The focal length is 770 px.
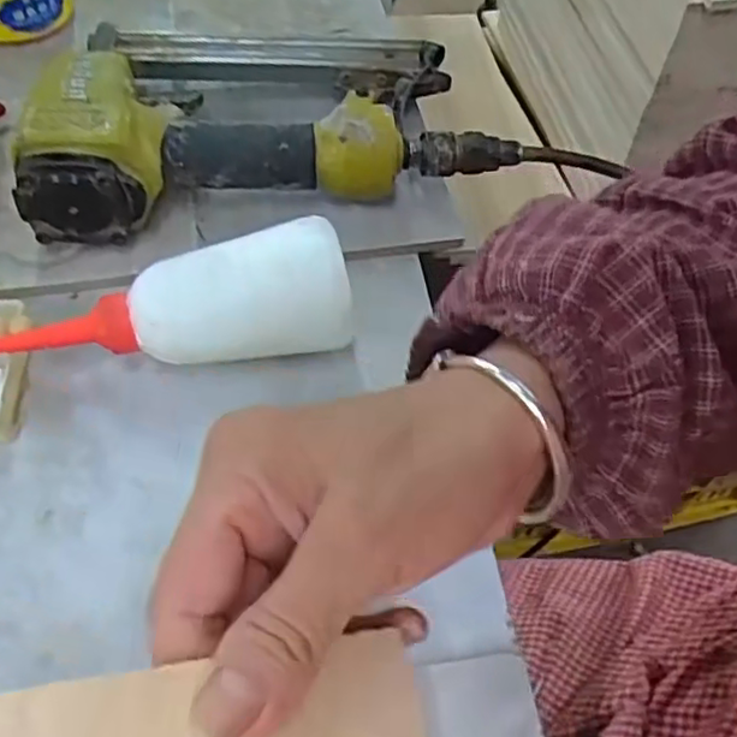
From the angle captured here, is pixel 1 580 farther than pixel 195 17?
No

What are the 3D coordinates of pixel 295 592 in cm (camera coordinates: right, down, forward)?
(-1.6, 5.0, 17.4)

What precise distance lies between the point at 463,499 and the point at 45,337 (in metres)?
0.252

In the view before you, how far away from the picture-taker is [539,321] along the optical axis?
0.718ft

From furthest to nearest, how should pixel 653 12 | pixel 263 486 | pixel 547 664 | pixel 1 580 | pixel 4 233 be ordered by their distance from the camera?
pixel 653 12
pixel 4 233
pixel 547 664
pixel 1 580
pixel 263 486

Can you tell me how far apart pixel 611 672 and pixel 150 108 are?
1.199 feet

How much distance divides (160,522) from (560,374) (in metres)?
0.207

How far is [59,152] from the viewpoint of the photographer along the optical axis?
0.370 metres

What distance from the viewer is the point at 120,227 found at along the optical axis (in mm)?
397

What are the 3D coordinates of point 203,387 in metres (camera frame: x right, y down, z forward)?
(-0.080, 0.009, 0.375)

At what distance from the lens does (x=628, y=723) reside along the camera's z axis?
0.310 metres

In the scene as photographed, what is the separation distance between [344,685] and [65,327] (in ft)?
0.786

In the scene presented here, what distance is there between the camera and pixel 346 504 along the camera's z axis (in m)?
0.174

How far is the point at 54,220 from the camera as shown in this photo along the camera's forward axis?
15.26 inches

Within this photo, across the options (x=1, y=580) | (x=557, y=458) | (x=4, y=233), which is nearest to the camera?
(x=557, y=458)

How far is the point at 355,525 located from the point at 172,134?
0.293 m

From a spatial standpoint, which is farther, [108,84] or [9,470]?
[108,84]

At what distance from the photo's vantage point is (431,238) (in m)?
0.433

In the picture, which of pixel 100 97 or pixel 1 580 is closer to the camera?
pixel 1 580

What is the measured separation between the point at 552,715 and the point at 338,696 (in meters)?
0.201

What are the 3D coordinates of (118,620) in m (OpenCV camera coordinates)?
(-0.103, 0.104, 0.322)

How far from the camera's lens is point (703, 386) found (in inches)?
9.08

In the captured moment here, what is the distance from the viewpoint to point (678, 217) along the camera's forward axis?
26.6 cm
